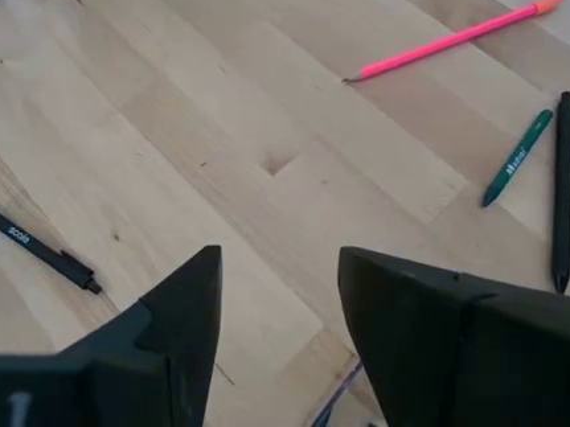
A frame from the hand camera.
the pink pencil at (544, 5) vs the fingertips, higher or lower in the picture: higher
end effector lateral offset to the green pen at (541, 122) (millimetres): 205 to the right
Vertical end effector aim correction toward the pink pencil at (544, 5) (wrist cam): up
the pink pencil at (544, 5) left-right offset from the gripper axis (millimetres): 228 to the right
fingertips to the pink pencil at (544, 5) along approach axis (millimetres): 272
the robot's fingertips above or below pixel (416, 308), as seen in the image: above
